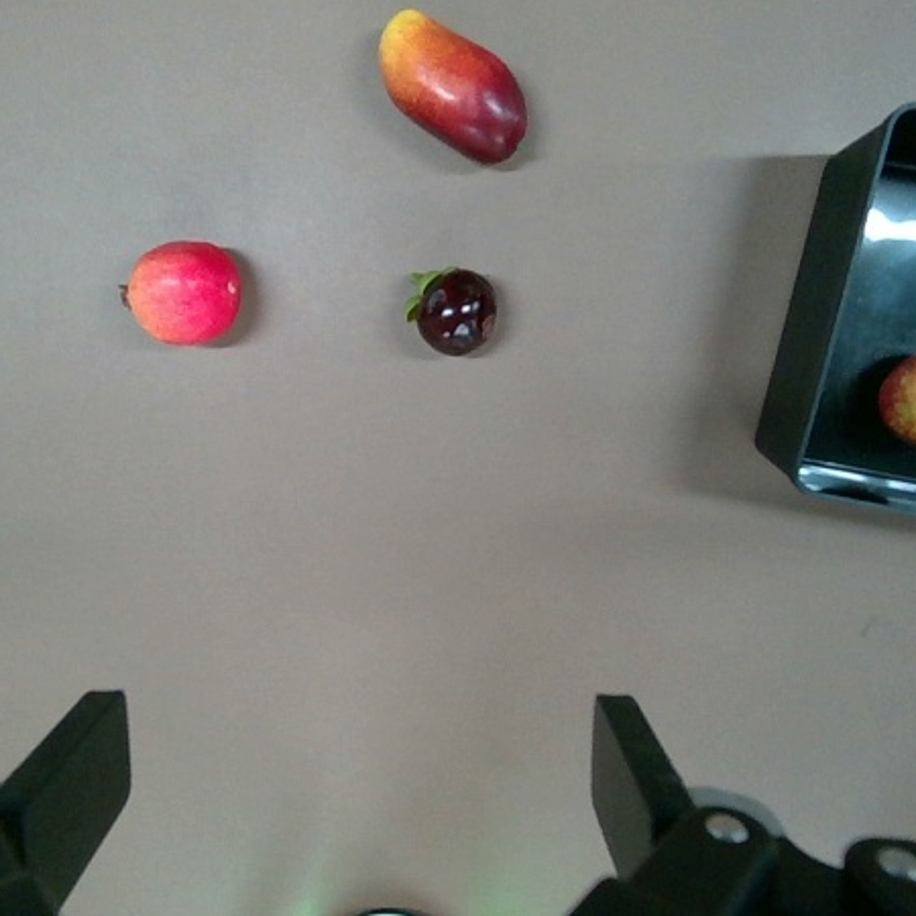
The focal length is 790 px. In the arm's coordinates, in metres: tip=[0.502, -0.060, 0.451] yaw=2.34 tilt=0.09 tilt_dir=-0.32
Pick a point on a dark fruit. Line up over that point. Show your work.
Dark fruit: pixel (454, 306)
Spot straight below the gripper: (443, 439)
Offset right in the image ≈ 0.012 m
Offset up in the image ≈ 0.100 m
Image right, in the arm's axes = (cos(yaw), sin(yaw)) = (cos(2.34), sin(2.34)) = (-0.696, 0.718)
Image up, in the arm's axes = (-sin(yaw), cos(yaw)) = (-0.718, -0.696)
Move = offset right * image right + offset up * image up = 0.012 * (-0.696, 0.718) + 0.100 * (-0.718, -0.696) = (-0.080, -0.061) m
Target = tip + move = (0.502, -0.060) + (-0.080, -0.061) = (0.422, -0.121) m
Length of the move = sqrt((-0.080)^2 + (-0.061)^2) = 0.101 m
Lined up before moving (within 0.02 m)? 0.101 >= 0.02, so no
